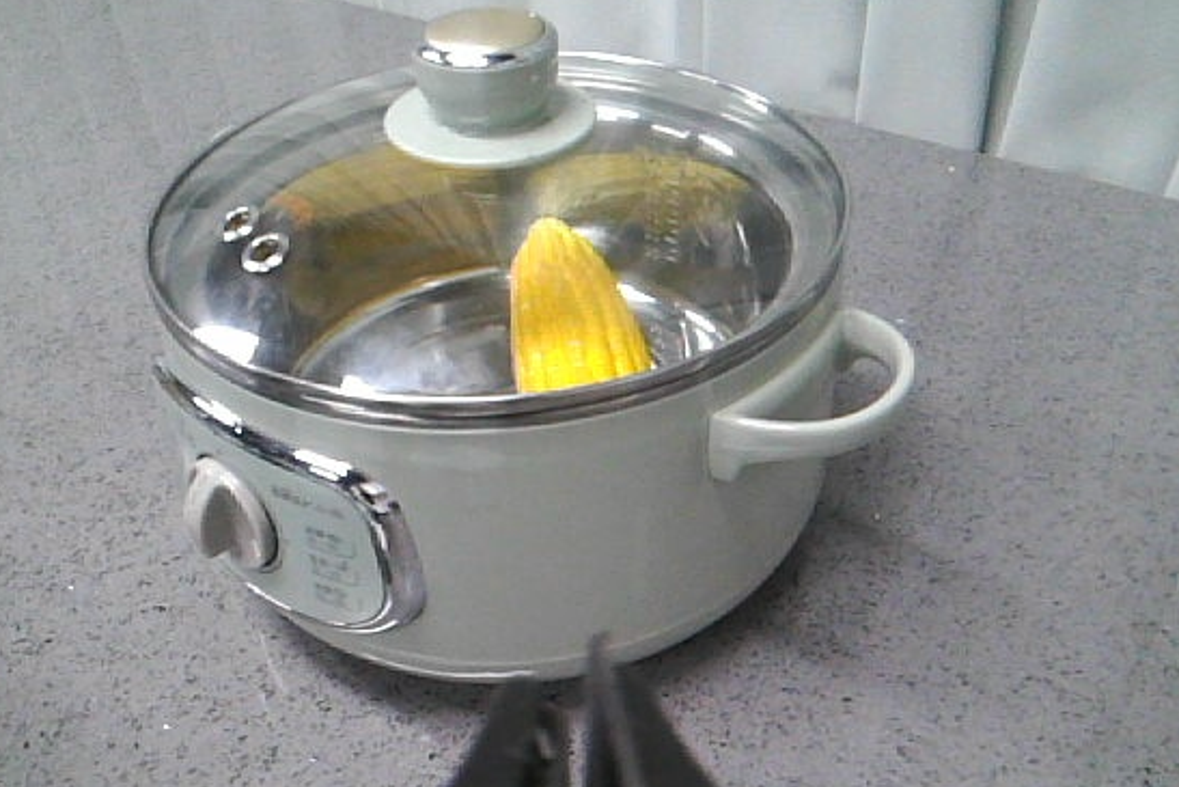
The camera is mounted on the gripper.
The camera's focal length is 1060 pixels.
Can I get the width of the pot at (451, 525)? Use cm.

Best guess: 24.5 cm.

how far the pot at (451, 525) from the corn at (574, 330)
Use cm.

roughly 11.0 cm

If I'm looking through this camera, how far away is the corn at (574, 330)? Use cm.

I'd say 38.8 cm.

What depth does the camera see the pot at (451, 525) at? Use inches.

12.1 in, roughly.

